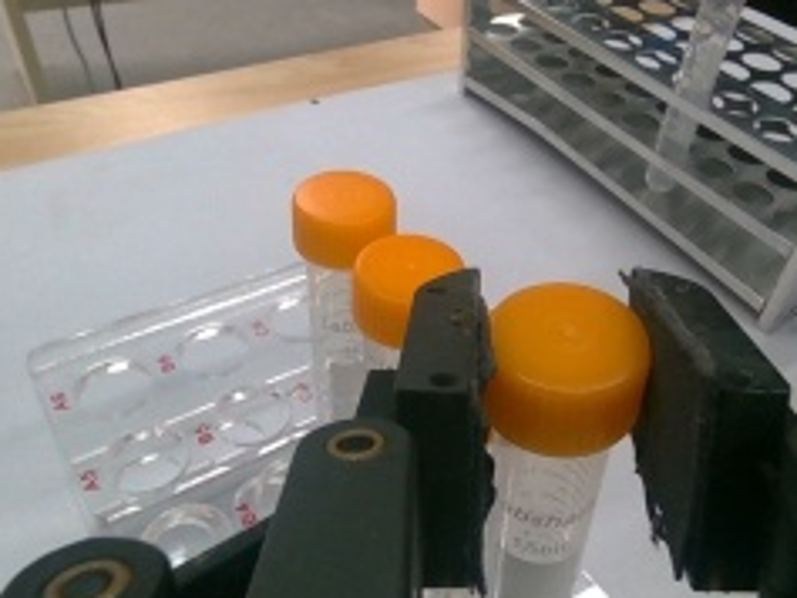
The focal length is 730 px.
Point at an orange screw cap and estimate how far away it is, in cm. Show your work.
Position in the image: (344, 203)
Endpoints: (294, 220), (395, 220)
Size in the image = 395 - 294 = 101 px
Actual size ≈ 2.0 cm
Distance = focal length · actual size / size in the image = 730 · 2.0 / 101 = 14.5 cm
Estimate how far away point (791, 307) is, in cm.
30.7
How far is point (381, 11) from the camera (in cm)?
238.4
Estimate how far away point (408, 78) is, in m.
0.50
